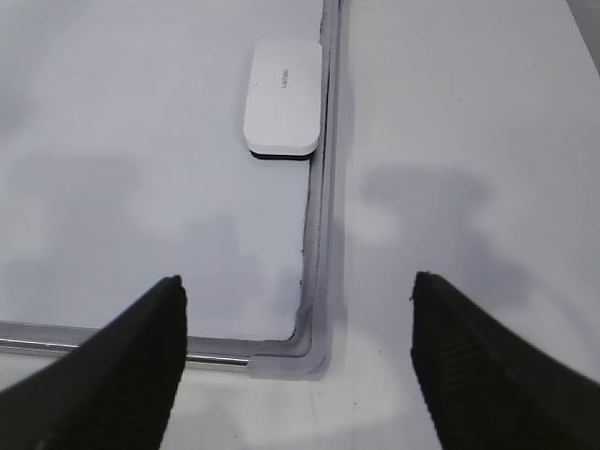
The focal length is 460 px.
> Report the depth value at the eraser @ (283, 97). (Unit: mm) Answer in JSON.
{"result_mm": 380}
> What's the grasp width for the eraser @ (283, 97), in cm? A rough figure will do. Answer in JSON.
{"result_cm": 6}
